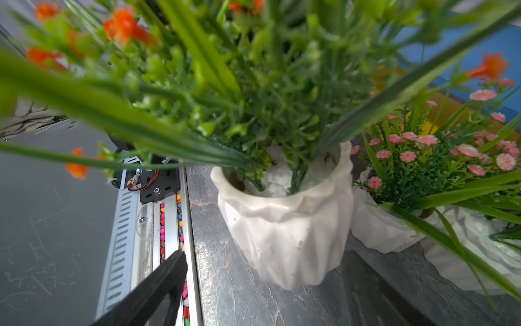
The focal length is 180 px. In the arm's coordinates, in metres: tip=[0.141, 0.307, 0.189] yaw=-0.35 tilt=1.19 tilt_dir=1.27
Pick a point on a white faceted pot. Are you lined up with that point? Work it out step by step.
White faceted pot: at (384, 232)
Where the gripper would land if lowered vertically: (279, 301)
Gap right in the picture ≈ 0.126 m
Gap up in the picture ≈ 0.054 m
Picture right, in the arm's axes = (cos(yaw), sin(yaw)) = (cos(-0.35), sin(-0.35)) = (0.939, -0.343)
Picture up, in the arm's axes = (-sin(yaw), cos(yaw)) = (0.343, 0.939)
Move = gap right × picture right + gap up × picture up = 0.126 × (0.939, -0.343) + 0.054 × (0.343, 0.939) = (0.137, 0.007) m
Target = tip + move = (0.141, 0.307) + (0.137, 0.007) = (0.278, 0.314) m
Distance to move = √(0.137² + 0.007²) = 0.137 m
Lined up (within 0.02 m)? 0.137 ≥ 0.02, so no
